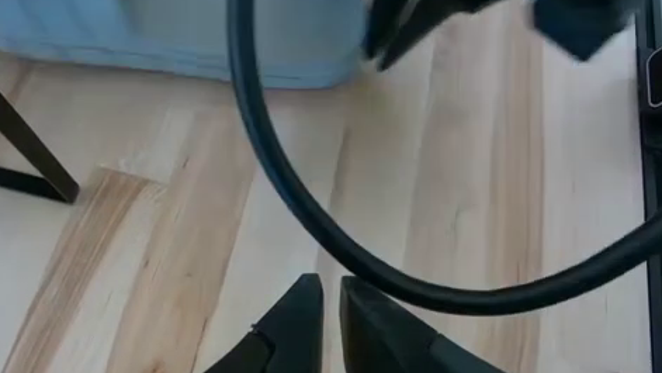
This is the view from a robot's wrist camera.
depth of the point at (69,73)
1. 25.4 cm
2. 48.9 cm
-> 1. 25.4 cm
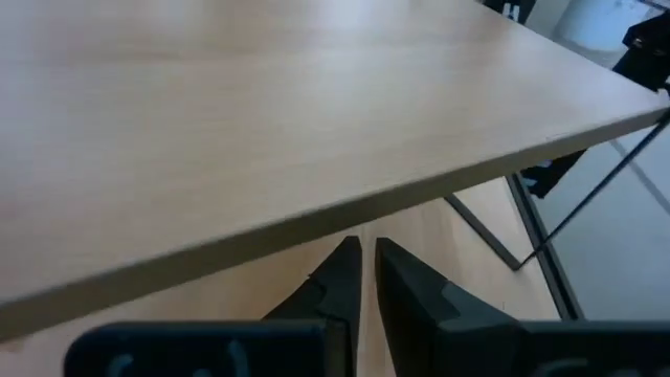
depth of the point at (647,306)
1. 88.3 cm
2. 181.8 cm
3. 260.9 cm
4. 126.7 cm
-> 4. 126.7 cm
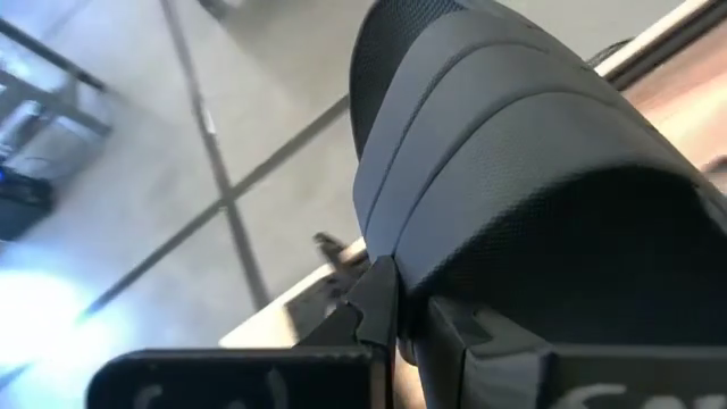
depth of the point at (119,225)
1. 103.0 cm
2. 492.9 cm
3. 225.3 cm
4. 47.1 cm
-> 3. 225.3 cm
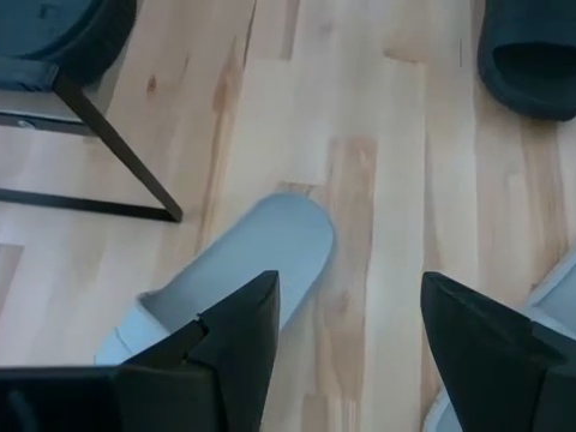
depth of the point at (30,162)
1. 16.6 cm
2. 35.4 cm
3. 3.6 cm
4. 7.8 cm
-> 2. 35.4 cm
